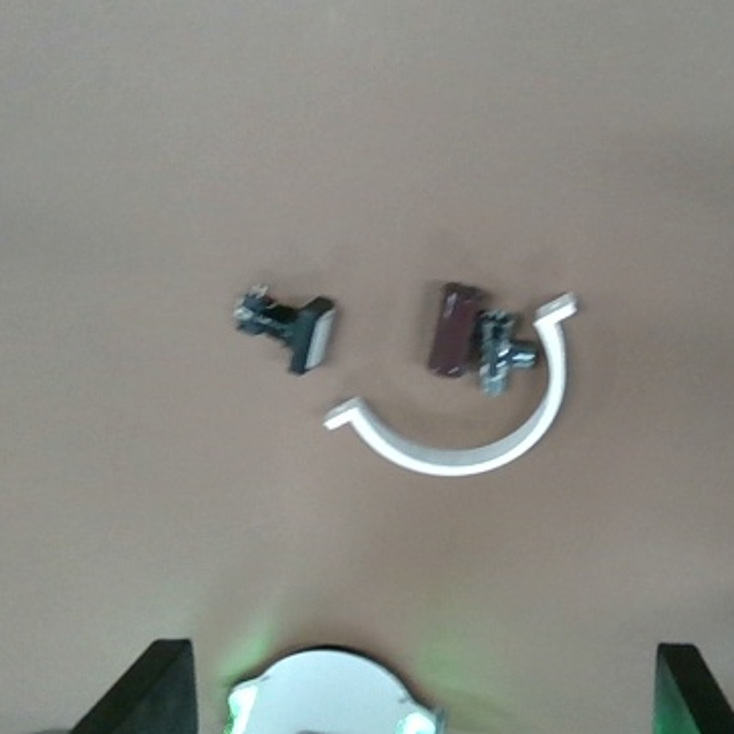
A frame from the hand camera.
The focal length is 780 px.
In gripper-forward terms, how far away is the white curved clip from the tips (centimetres)? Round it.
Answer:
42 centimetres.
Could you work out how far sideways the hand has to go to line up with the white curved clip (centimetres)? Round it.
Answer:
Left: 3 centimetres.
